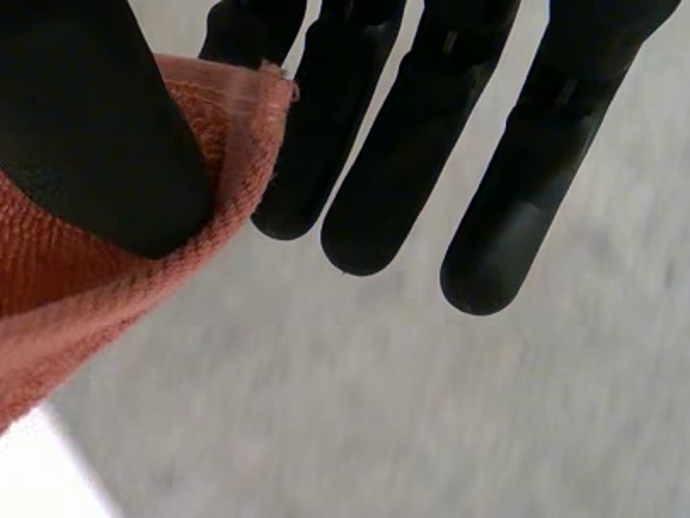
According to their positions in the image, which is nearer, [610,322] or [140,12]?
[610,322]

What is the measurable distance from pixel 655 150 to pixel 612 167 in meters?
0.04

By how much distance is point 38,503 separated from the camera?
1.951 ft

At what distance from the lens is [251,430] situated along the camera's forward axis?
69.6 centimetres

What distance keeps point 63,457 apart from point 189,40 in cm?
49.8

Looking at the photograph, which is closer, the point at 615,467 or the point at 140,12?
the point at 615,467

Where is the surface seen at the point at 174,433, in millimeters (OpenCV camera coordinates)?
(-185, 190, 709)

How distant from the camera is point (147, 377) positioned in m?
0.72

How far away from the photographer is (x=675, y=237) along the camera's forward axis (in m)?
0.67

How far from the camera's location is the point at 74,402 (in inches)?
28.88

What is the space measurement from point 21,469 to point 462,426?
43.0cm

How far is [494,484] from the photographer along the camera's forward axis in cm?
65.0

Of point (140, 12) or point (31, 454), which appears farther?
point (140, 12)

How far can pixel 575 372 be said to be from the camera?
65.8 centimetres

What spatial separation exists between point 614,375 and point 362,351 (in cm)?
23.8

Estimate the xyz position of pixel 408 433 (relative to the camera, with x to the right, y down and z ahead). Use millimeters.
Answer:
(62, 174, 671)

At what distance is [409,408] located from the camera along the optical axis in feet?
2.21

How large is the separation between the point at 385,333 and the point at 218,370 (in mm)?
184

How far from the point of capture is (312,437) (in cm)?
68.5

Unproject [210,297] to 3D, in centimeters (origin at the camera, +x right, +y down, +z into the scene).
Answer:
(-14.9, 4.2, 73.0)

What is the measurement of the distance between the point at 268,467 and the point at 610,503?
0.33 m
